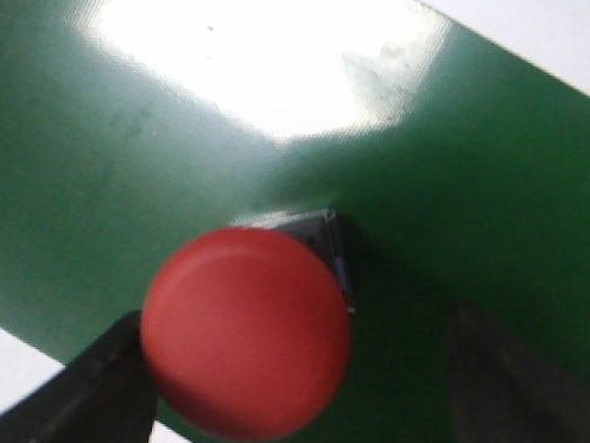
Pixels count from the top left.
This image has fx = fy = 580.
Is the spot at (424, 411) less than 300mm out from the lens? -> yes
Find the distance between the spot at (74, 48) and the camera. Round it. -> 18cm
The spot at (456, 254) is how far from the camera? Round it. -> 17cm
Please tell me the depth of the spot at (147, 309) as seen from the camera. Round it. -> 10cm
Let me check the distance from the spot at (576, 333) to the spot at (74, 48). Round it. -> 17cm
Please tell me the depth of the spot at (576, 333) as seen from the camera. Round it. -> 17cm
